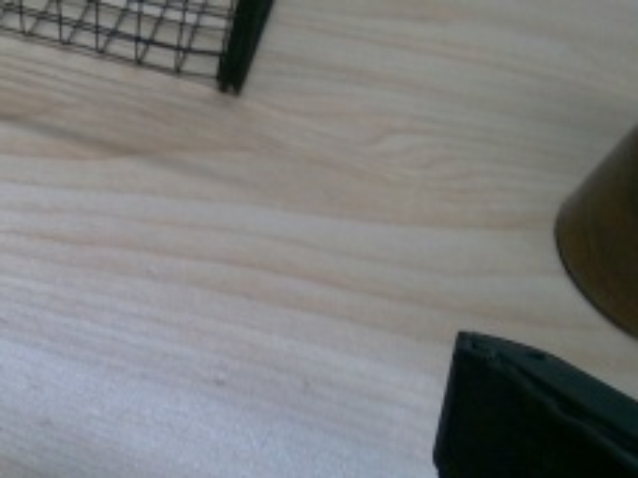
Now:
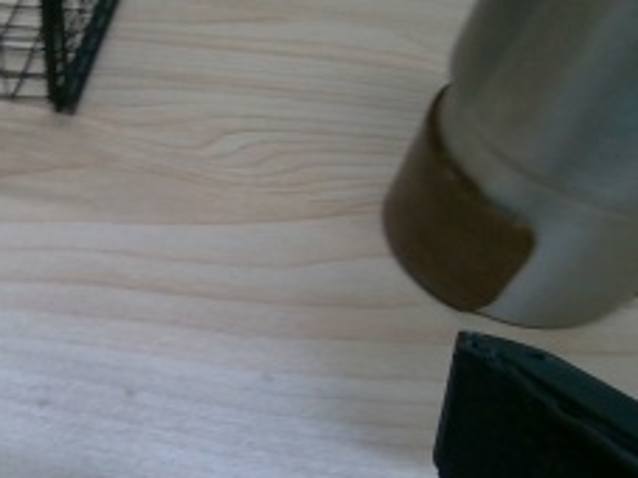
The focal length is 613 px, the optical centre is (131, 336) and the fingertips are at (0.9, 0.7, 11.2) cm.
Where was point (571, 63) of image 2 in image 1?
out of view
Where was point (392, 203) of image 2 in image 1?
[567, 222]
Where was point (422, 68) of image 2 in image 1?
[593, 86]
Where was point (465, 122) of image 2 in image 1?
out of view
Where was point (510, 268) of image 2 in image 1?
out of view
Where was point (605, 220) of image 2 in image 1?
out of view
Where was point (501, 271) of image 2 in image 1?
out of view
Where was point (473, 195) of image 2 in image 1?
out of view
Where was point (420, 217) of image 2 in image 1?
[612, 239]
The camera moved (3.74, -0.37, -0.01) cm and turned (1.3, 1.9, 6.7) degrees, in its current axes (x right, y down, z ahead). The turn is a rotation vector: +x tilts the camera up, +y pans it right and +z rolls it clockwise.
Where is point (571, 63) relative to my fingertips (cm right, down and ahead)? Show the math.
In image 1: out of view, so can't triangulate
Estimated depth: about 10.6 cm
Right of the camera = (x - centre x) * depth / focal length = (571 - 131) * 10.6 / 613 = 7.6 cm
Down from the camera = (y - centre y) * depth / focal length = (63 - 336) * 10.6 / 613 = -4.7 cm
Offset = (right, down, depth) - fingertips = (7.6, -4.7, 10.6) - (0.9, 0.7, 11.2) = (6.7, -5.4, -0.6) cm
Between the fingers? no
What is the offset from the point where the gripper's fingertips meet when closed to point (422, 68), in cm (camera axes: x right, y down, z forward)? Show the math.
In image 1: (593, 86)
Lens distortion: small
Corrected for the turn = (593, 86) rotated by (-1.3, -1.9, -6.7) degrees = (528, 58)
Disparity in x = 528 - 422 = 106 px
Pixels from centre = 528 - 131 = 397 px
Depth = (focal length * move right - pixels from centre * move ahead) / disparity = (613 * 3.74 - 397 * (-0.01)) / 106 = (2292.62 - (-3.97)) / 106 = 2296.59 / 106 = 21.7 cm
Right of the camera: about 10.4 cm
Down from the camera: about -9.5 cm
Offset = (right, down, depth) - fingertips = (10.4, -9.5, 21.7) - (0.9, 0.7, 11.2) = (9.5, -10.2, 10.5) cm
Between the fingers? no
